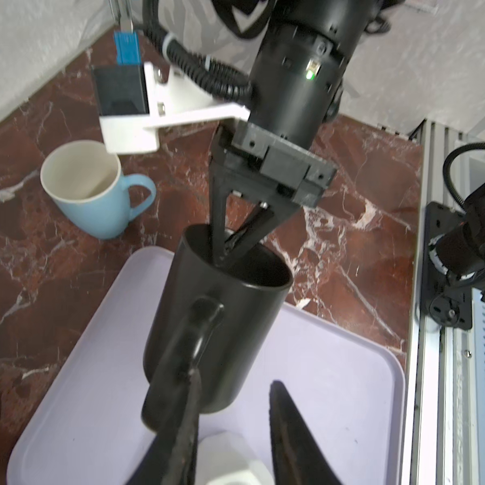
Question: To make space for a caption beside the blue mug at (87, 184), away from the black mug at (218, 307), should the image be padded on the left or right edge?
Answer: left

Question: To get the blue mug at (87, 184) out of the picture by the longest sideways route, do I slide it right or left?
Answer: right

